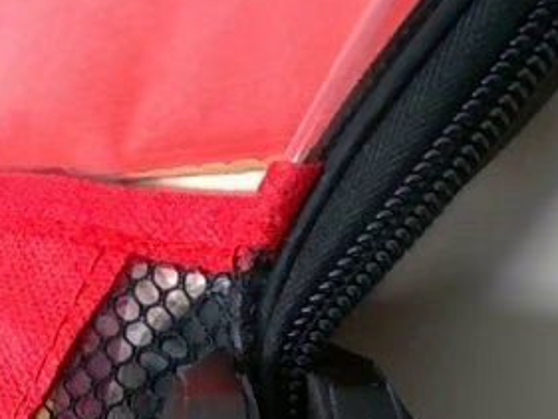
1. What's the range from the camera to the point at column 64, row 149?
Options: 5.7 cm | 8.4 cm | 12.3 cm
12.3 cm
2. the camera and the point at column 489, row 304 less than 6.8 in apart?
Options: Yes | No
Yes
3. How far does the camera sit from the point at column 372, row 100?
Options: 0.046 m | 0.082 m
0.082 m
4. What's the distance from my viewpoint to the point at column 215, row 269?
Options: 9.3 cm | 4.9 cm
9.3 cm
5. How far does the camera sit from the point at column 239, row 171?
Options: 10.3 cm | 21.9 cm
10.3 cm
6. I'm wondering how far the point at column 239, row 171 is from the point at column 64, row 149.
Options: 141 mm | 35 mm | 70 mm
35 mm
